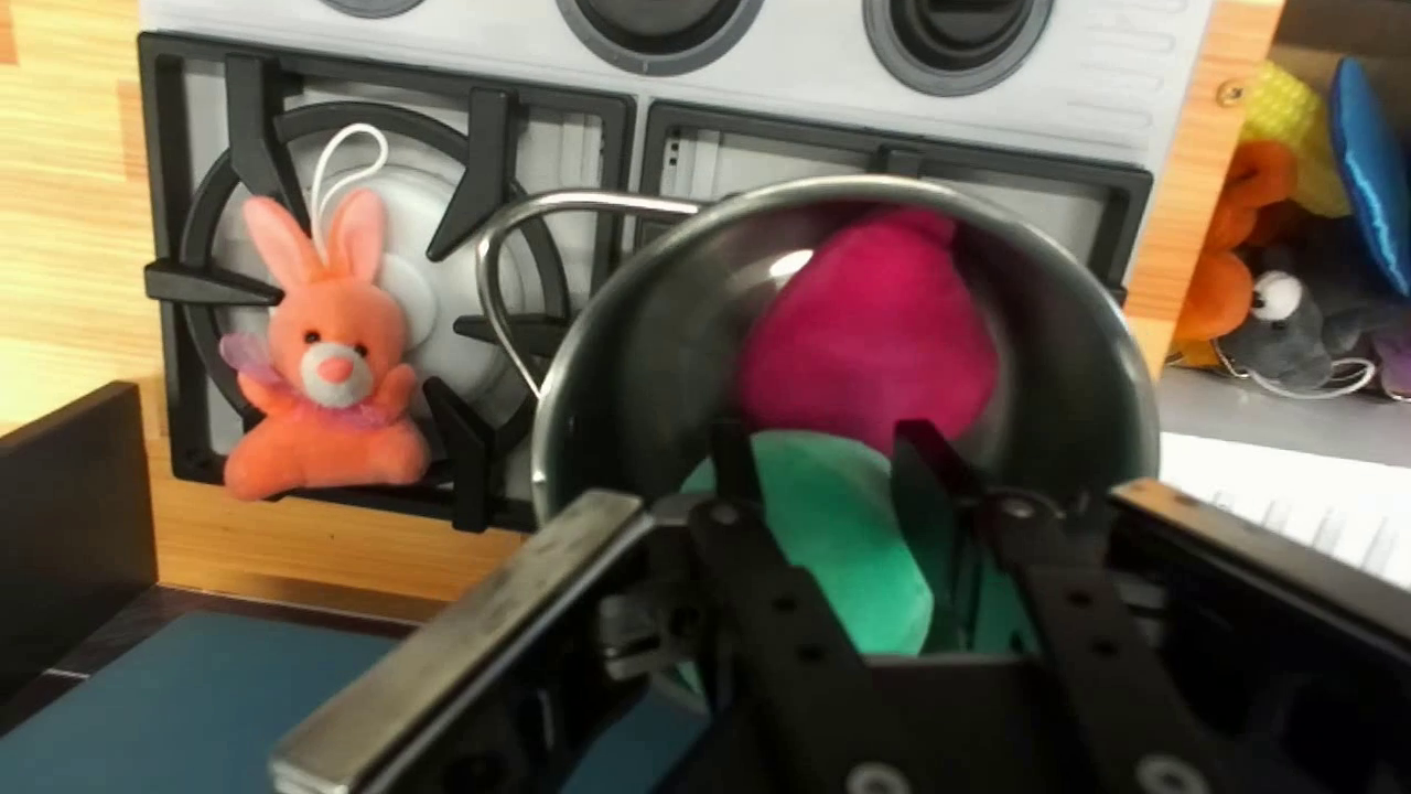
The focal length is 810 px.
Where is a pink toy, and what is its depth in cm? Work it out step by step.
Pixel: (331, 384)
Endpoints: (302, 231), (328, 486)
Apparent span = √((328 - 302)² + (486 - 231)²) = 256 px
Actual span ≈ 7.3 cm
Distance from the camera = focal length · actual span / apparent span = 810 · 7.3 / 256 = 23.1 cm
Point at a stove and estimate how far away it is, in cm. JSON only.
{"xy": [688, 97], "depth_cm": 22.9}
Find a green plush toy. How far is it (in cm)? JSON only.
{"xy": [825, 475], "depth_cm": 14.8}
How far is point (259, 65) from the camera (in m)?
0.224
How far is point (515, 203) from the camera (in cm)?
23.1
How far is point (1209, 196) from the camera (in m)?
0.235
